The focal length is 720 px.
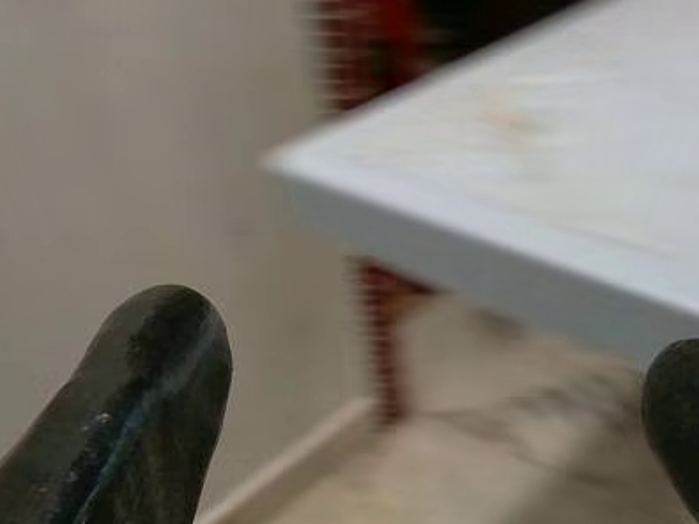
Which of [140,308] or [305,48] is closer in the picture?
[140,308]

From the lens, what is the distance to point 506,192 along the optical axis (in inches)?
15.02

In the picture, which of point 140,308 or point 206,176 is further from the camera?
point 206,176

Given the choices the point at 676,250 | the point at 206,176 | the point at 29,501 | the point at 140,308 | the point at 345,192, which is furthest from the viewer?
the point at 206,176

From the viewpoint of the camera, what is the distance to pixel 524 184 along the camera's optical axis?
0.385 meters

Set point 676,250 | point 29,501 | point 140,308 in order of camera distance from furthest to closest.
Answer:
point 676,250 → point 140,308 → point 29,501

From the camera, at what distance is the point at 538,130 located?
17.45 inches

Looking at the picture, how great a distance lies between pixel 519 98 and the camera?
19.42 inches

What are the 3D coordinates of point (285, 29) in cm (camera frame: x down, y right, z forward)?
(-29.7, -8.0, 94.7)

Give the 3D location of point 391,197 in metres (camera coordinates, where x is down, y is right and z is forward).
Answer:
(-0.034, 0.023, 0.388)

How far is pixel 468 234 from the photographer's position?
0.348 meters

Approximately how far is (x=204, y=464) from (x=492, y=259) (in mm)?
261

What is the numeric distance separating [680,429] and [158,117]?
837mm

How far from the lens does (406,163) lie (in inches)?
16.86

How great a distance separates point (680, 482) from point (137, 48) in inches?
33.14

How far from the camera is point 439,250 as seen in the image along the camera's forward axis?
357 millimetres

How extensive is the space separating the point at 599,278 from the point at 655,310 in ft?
0.095

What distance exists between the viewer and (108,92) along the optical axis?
83.1 centimetres

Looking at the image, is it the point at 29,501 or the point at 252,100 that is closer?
the point at 29,501

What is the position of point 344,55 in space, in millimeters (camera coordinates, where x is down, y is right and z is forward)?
(-293, -6, 1046)

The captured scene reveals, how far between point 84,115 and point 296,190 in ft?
1.593

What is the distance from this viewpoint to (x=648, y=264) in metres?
0.308

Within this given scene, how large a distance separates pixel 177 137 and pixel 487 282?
625 millimetres
